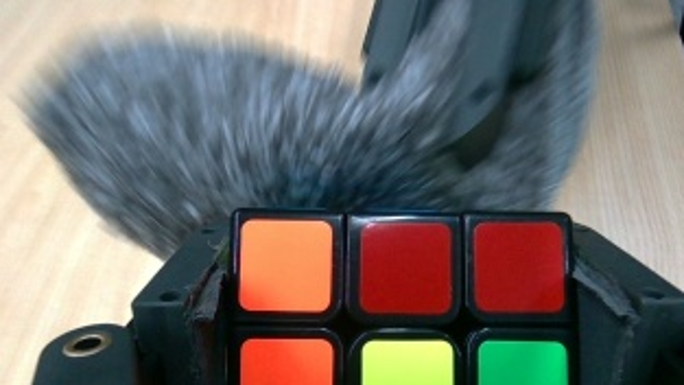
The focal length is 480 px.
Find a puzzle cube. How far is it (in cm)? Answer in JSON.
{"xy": [403, 366], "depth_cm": 6.8}
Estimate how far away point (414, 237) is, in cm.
7.8
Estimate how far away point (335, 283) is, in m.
0.074
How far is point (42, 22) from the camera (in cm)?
38.7
